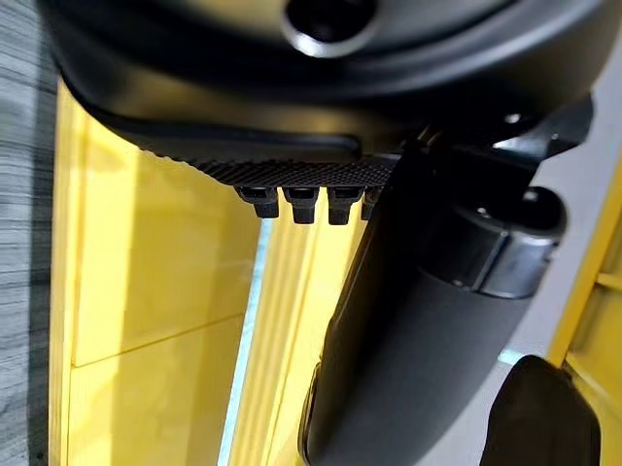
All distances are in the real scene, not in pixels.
* **Euclidean the spot at (484,328)–the spot at (467,298):** 1.1 centimetres
* **foreground pick, the spot at (148,161) vs the spot at (479,257):** The spot at (479,257)
* **estimated depth of the spot at (403,336):** 7.4 centimetres
* **distant one of the spot at (467,298), the spot at (145,236):** The spot at (145,236)
* **range to the spot at (484,328):** 7.1 centimetres
* **viewer distance to the spot at (354,344):** 8.3 centimetres
